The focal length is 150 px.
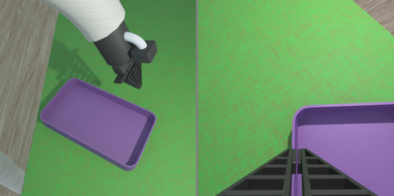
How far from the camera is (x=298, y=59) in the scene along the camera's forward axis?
273 millimetres

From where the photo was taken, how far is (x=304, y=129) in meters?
0.22

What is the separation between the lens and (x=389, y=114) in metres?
0.21

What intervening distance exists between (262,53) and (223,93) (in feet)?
0.33

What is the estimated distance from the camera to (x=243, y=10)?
0.34 metres

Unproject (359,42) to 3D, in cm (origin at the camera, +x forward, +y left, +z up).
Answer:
(26.6, -11.1, 9.7)

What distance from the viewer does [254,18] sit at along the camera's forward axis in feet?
1.08

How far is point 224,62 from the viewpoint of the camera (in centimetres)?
29.7

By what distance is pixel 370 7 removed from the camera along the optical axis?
1458mm

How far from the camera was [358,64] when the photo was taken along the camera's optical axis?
25.0 centimetres

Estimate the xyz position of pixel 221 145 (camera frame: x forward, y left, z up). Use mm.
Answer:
(236, 113, -73)

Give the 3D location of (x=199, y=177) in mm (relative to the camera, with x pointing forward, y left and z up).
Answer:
(223, 138, -114)

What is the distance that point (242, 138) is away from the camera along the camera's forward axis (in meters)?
0.23

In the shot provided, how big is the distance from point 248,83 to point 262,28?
126 mm
